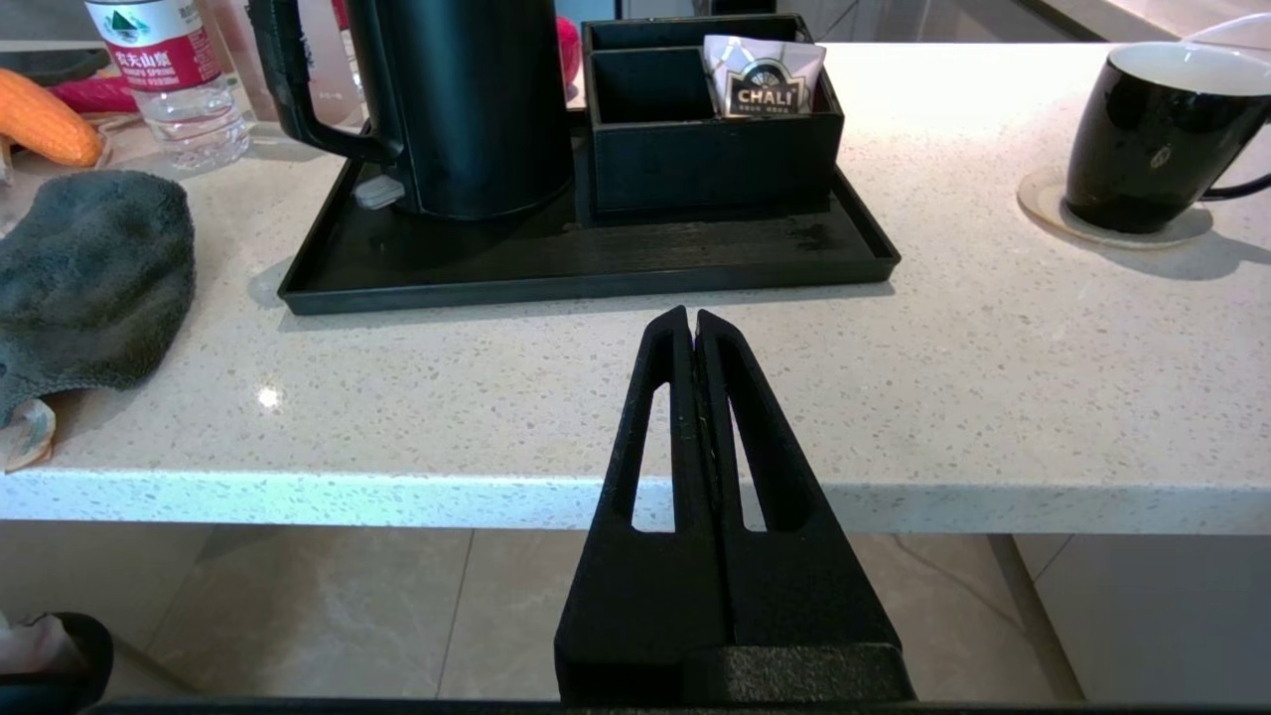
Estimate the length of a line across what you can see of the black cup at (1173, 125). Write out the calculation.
True span ≈ 12.1 cm
Opposite edges: (1141, 233), (1198, 44)
Apparent span = √((1198 − 1141)² + (233 − 44)²) = 197 px
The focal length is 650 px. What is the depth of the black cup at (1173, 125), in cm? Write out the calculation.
Depth = focal length × true span / apparent span = 650 × 12.1 / 197 = 39.9 cm
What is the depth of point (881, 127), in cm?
55.1
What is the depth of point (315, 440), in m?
0.306
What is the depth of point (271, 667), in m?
1.075
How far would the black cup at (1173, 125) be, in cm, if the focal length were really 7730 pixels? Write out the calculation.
Depth = focal length × true span / apparent span = 7730 × 12.1 / 197 = 474.8 cm
